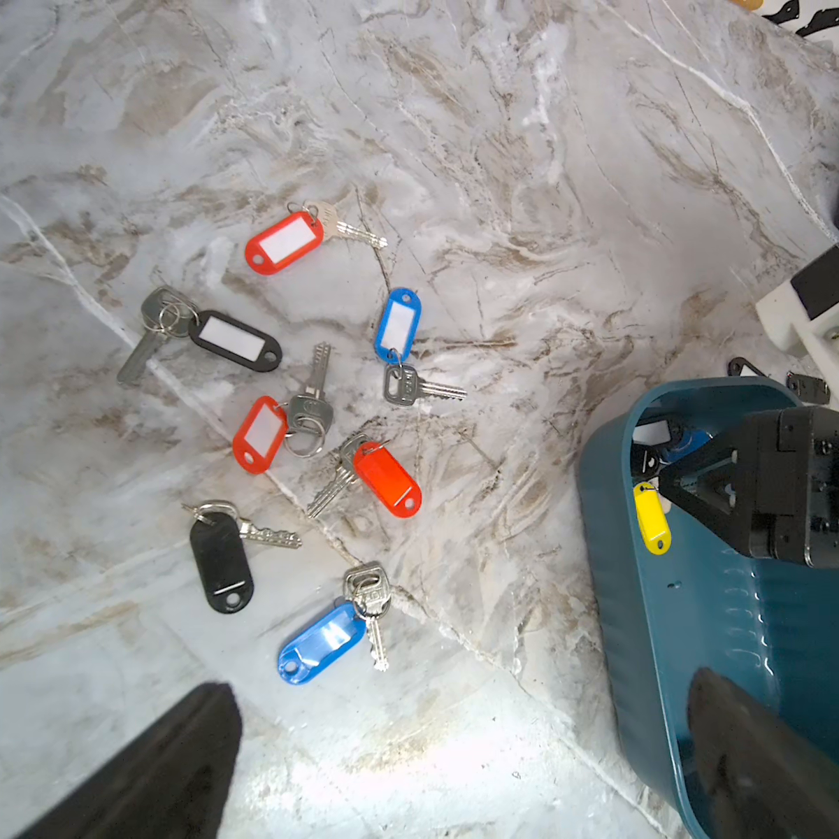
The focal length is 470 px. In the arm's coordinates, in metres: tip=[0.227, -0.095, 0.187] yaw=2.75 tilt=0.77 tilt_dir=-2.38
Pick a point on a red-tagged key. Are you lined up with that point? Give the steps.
Red-tagged key: at (381, 470)
Going straight down, the gripper lands at: (348, 606)
Offset right in the picture ≈ 0.014 m
Offset up in the picture ≈ 0.070 m
Picture right, in the arm's axes = (cos(yaw), sin(yaw)) = (cos(2.75), sin(2.75)) = (-0.924, 0.382)
Picture up, in the arm's axes = (-sin(yaw), cos(yaw)) = (-0.382, -0.924)
Move = offset right × picture right + offset up × picture up = 0.014 × (-0.924, 0.382) + 0.070 × (-0.382, -0.924) = (-0.040, -0.059) m
Target = tip + move = (0.227, -0.095) + (-0.040, -0.059) = (0.187, -0.154) m
Distance to move = √((-0.040)² + (-0.059)²) = 0.071 m
Lined up (within 0.02 m)? 0.071 ≥ 0.02, so no
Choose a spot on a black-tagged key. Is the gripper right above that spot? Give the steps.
Black-tagged key: at (227, 336)
Going straight down, the gripper lands at: (348, 606)
Offset right in the picture ≈ -0.071 m
Offset up in the picture ≈ 0.134 m
Picture right, in the arm's axes = (cos(yaw), sin(yaw)) = (cos(2.75), sin(2.75)) = (-0.924, 0.382)
Picture up, in the arm's axes = (-sin(yaw), cos(yaw)) = (-0.382, -0.924)
Move = offset right × picture right + offset up × picture up = -0.071 × (-0.924, 0.382) + 0.134 × (-0.382, -0.924) = (0.014, -0.151) m
Target = tip + move = (0.227, -0.095) + (0.014, -0.151) = (0.241, -0.246) m
Distance to move = √(0.014² + (-0.151)²) = 0.152 m
Lined up (within 0.02 m)? 0.152 ≥ 0.02, so no
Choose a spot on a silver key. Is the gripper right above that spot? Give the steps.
Silver key: at (166, 310)
Going straight down, the gripper lands at: (348, 606)
Offset right in the picture ≈ -0.101 m
Offset up in the picture ≈ 0.145 m
Picture right, in the arm's axes = (cos(yaw), sin(yaw)) = (cos(2.75), sin(2.75)) = (-0.924, 0.382)
Picture up, in the arm's axes = (-sin(yaw), cos(yaw)) = (-0.382, -0.924)
Move = offset right × picture right + offset up × picture up = -0.101 × (-0.924, 0.382) + 0.145 × (-0.382, -0.924) = (0.038, -0.173) m
Target = tip + move = (0.227, -0.095) + (0.038, -0.173) = (0.265, -0.268) m
Distance to move = √(0.038² + (-0.173)²) = 0.177 m
Lined up (within 0.02 m)? 0.177 ≥ 0.02, so no
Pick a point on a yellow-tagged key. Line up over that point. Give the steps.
Yellow-tagged key: at (651, 499)
Going straight down, the gripper lands at: (348, 606)
Offset right in the picture ≈ 0.203 m
Offset up in the picture ≈ 0.058 m
Picture right, in the arm's axes = (cos(yaw), sin(yaw)) = (cos(2.75), sin(2.75)) = (-0.924, 0.382)
Picture up, in the arm's axes = (-sin(yaw), cos(yaw)) = (-0.382, -0.924)
Move = offset right × picture right + offset up × picture up = 0.203 × (-0.924, 0.382) + 0.058 × (-0.382, -0.924) = (-0.210, 0.024) m
Target = tip + move = (0.227, -0.095) + (-0.210, 0.024) = (0.017, -0.071) m
Distance to move = √((-0.210)² + 0.024²) = 0.211 m
Lined up before the move (within 0.02 m)? 0.211 ≥ 0.02, so no
